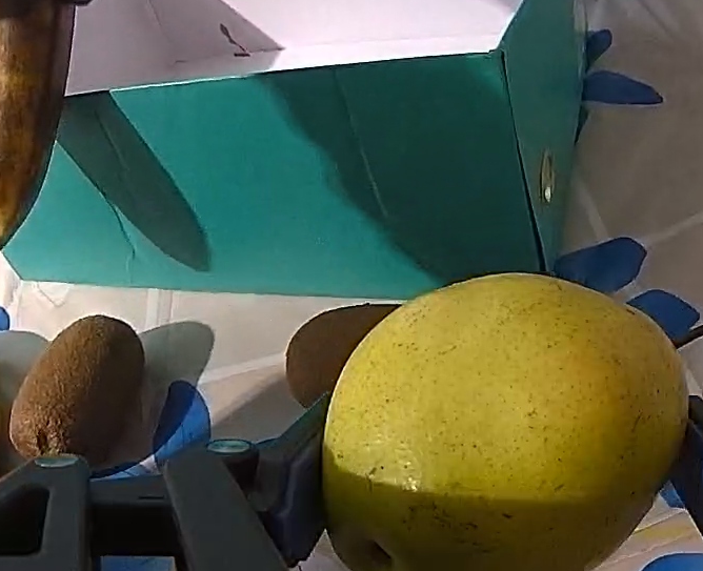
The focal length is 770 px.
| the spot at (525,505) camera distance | 98 mm. |
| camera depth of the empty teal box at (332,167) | 254 mm. |
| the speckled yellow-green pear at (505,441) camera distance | 99 mm. |
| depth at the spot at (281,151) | 257 mm. |
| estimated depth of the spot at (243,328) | 329 mm. |
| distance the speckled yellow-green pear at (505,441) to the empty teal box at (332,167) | 168 mm. |
